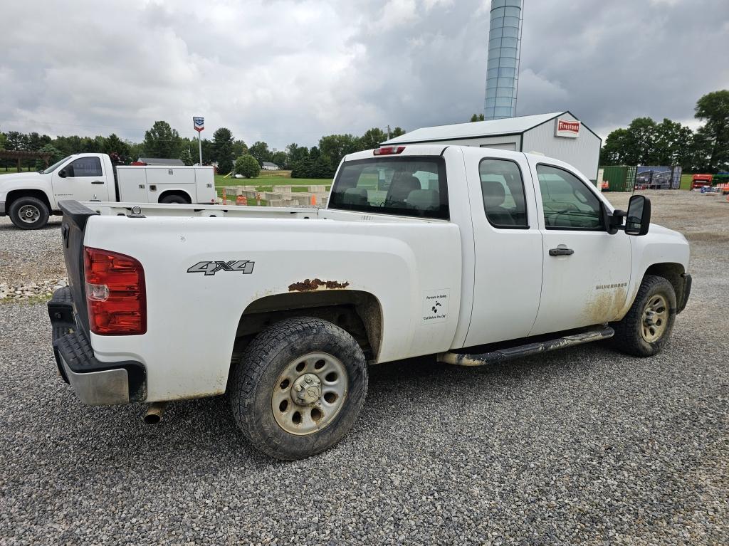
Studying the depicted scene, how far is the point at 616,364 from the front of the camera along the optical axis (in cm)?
447

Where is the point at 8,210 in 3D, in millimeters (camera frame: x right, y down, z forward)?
(-8944, -1576, 12039)

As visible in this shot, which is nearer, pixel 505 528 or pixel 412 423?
pixel 505 528

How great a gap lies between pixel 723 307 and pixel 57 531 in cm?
786

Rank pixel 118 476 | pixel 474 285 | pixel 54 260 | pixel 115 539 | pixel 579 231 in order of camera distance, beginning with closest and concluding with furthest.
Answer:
1. pixel 115 539
2. pixel 118 476
3. pixel 474 285
4. pixel 579 231
5. pixel 54 260

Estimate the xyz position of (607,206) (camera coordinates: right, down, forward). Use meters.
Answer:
(2.10, -0.58, 4.12)

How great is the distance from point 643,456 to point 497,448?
886 mm

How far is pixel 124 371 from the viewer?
2.27m

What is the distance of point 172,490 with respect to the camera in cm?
252

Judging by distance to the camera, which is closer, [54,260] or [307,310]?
[307,310]

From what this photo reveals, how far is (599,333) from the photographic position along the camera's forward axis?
4.19 m

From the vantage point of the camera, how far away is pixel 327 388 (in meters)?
2.85

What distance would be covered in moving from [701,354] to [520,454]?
10.0 feet

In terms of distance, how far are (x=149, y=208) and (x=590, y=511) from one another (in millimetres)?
3631

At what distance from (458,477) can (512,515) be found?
37cm

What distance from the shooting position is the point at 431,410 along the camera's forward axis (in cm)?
347

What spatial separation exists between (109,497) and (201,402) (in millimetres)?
1089

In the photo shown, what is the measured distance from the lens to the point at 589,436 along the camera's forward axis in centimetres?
315

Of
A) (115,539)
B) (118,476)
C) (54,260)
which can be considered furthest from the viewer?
(54,260)

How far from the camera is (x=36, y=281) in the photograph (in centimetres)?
747

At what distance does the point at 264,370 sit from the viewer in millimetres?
2568

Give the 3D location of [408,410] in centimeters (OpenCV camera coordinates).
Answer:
(32, 99, 346)

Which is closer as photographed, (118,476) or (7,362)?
(118,476)
